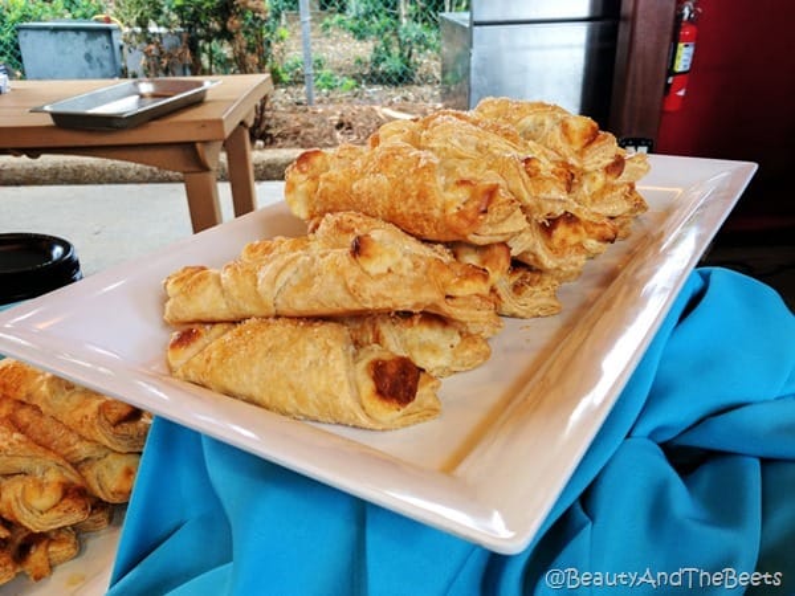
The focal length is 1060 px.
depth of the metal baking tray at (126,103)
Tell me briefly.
Estimated at 8.7 ft.
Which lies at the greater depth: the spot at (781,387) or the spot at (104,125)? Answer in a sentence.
My answer is the spot at (104,125).
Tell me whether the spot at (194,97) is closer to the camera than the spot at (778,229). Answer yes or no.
Yes
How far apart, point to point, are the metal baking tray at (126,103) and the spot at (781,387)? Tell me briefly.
Around 5.8 ft, point to point.
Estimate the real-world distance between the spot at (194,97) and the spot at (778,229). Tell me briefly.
Somewhere around 6.9 ft.
